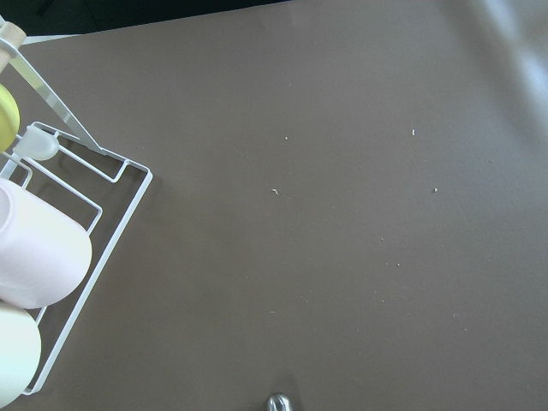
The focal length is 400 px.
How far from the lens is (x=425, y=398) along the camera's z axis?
14.91 inches

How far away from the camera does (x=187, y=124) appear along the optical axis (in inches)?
17.02

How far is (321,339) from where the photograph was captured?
1.261ft

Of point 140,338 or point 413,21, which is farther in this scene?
point 413,21

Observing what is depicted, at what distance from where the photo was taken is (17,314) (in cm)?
28.0

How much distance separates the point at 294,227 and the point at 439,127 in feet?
0.688

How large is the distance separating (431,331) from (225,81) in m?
0.344

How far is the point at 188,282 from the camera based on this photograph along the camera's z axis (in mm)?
388

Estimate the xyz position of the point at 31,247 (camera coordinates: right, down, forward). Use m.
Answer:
(-0.151, 0.024, 0.246)

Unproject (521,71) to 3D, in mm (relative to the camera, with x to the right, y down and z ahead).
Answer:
(308, -170, 493)

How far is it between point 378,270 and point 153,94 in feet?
1.006

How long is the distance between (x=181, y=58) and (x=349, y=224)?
265 millimetres

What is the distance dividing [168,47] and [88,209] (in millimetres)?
205

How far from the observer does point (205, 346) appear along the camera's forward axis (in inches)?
14.71

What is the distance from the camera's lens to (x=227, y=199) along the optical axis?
16.29 inches

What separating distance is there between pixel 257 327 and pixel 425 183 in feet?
0.783

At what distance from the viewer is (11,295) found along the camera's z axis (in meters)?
0.265

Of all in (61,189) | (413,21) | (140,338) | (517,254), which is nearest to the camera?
(140,338)

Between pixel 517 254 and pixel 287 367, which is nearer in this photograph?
pixel 287 367

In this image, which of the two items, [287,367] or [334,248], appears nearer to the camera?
[287,367]

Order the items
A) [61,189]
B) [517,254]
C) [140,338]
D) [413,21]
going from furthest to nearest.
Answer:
[413,21]
[517,254]
[61,189]
[140,338]

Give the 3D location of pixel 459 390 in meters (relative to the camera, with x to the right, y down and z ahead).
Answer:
(0.178, 0.177, 0.383)

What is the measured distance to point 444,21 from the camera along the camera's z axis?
50.3cm
